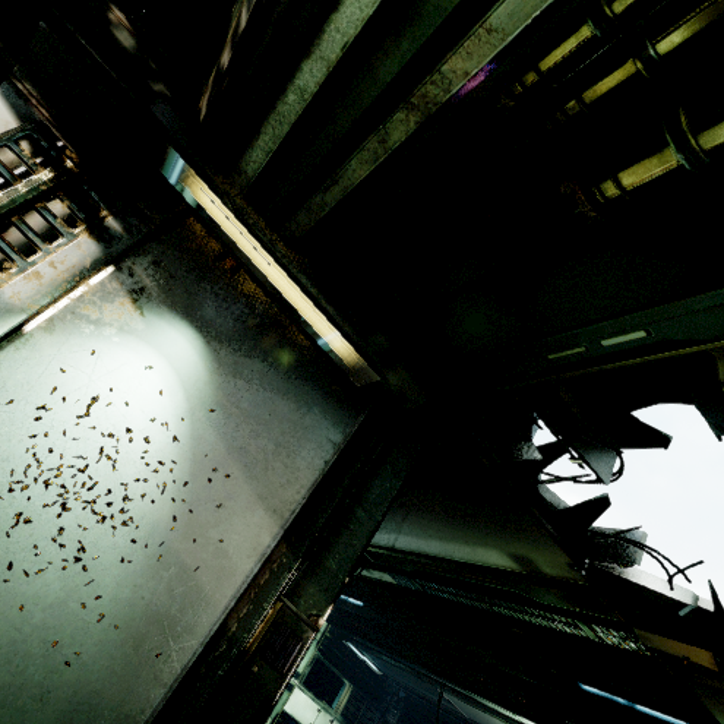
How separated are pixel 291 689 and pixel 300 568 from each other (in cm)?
1301

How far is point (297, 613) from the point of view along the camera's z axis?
2.43m

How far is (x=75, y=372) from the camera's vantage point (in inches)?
80.8

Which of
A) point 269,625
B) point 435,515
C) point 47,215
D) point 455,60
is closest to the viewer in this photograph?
point 455,60

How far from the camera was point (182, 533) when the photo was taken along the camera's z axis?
218cm

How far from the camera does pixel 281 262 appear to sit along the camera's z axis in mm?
2441

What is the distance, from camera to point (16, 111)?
2.10 meters

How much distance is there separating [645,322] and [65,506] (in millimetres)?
2620

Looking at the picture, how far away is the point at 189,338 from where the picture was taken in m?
2.40

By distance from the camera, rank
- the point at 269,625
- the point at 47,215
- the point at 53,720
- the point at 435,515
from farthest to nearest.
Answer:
the point at 435,515 > the point at 269,625 > the point at 47,215 > the point at 53,720

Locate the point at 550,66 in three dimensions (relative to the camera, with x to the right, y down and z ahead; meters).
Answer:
(0.53, -0.85, 1.37)

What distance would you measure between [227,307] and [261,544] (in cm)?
127

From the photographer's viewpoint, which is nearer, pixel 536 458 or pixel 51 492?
pixel 51 492

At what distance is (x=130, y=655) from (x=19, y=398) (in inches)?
47.4

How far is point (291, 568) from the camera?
246 cm

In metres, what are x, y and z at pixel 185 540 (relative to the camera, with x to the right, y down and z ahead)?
(-0.85, 0.84, 2.18)

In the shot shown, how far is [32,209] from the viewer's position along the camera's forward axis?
6.84ft

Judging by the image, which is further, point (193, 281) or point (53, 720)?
point (193, 281)

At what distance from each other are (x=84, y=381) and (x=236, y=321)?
827 mm

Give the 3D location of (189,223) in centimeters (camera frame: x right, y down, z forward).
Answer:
(-98, -78, 253)

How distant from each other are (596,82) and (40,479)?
8.25 feet

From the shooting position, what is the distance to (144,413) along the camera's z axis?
2.19 m

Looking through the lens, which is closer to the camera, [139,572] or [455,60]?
[455,60]
